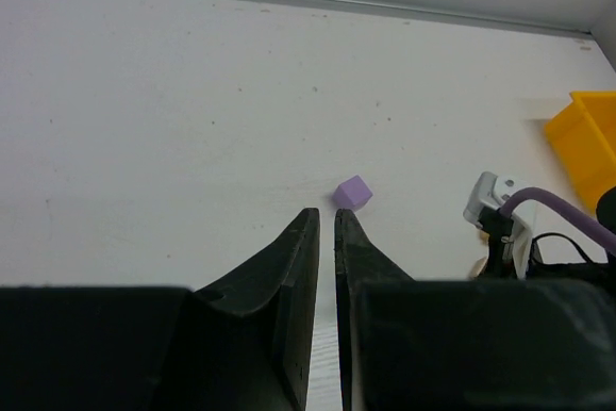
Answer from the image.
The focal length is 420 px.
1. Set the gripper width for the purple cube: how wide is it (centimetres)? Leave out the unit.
4.3
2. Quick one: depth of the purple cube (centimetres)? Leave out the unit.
43.6
